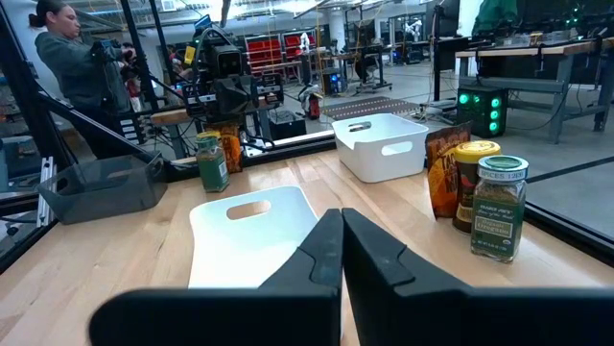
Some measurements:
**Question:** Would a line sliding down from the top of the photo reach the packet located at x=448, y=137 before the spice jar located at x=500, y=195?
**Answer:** yes

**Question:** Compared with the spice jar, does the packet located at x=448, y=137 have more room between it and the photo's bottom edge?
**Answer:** yes

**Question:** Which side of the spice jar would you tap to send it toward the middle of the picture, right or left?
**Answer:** right

